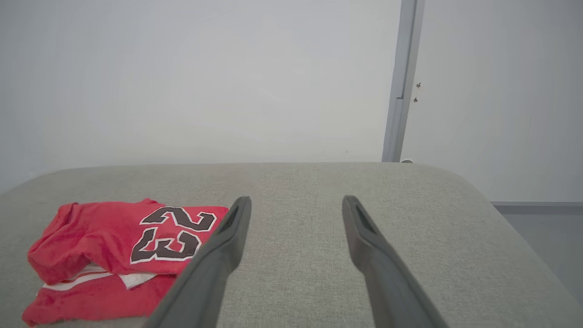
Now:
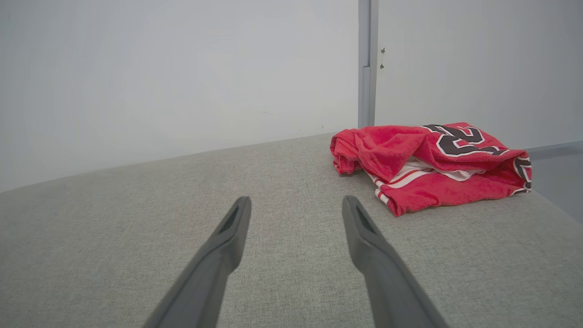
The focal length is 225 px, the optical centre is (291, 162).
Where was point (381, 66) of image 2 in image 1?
[415, 100]
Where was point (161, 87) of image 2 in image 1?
[202, 96]
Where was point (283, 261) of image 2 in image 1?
[272, 290]
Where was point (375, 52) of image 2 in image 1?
[410, 85]
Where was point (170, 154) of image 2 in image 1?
[202, 156]
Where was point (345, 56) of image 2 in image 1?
[378, 87]
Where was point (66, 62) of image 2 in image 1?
[126, 66]
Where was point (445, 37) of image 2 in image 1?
[488, 78]
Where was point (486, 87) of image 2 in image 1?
[529, 133]
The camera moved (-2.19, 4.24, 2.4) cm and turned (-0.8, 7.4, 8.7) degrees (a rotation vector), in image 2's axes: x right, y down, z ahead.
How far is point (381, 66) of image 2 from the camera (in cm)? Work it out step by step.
Same point in image 1: (415, 100)
Lens distortion: small
Corrected for the turn = (415, 100) rotated by (0.8, -7.4, -8.7) degrees = (370, 85)
Shift in y = 85 - 66 = 19 px
Pixels from centre = 85 - 162 = -77 px
Depth = (focal length × move down - pixels from centre × move ahead) / shift = (225 × 4.24 - (-77) × 2.4) / 19 = (954 - (-184.8)) / 19 = 1138.8 / 19 = 59.9 cm
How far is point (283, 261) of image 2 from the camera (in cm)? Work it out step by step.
Same point in image 1: (272, 290)
Lens distortion: small
Corrected for the turn = (272, 290) rotated by (0.8, -7.4, -8.7) degrees = (262, 291)
Shift in y = 291 - 261 = 30 px
Pixels from centre = 291 - 162 = 129 px
Depth = (focal length × move down - pixels from centre × move ahead) / shift = (225 × 4.24 - 129 × 2.4) / 30 = (954 - 309.6) / 30 = 644.4 / 30 = 21.5 cm
